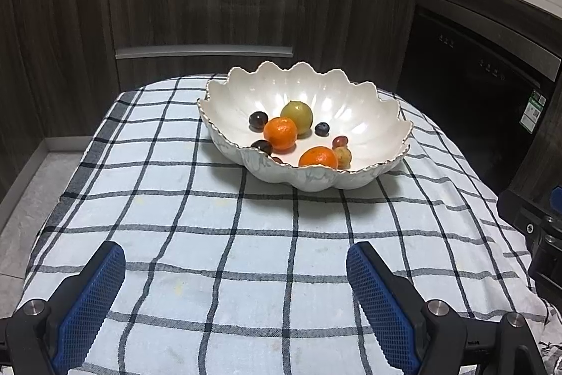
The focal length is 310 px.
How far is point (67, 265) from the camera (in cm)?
25.0
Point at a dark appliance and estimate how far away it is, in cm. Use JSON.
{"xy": [471, 74], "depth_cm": 58.9}
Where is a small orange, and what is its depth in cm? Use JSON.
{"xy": [324, 155], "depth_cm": 33.4}
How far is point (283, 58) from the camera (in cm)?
95.0
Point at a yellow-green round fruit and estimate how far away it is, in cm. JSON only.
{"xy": [296, 110], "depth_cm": 40.9}
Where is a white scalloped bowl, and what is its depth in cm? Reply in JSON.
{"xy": [377, 133], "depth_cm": 40.6}
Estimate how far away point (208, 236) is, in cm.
29.5
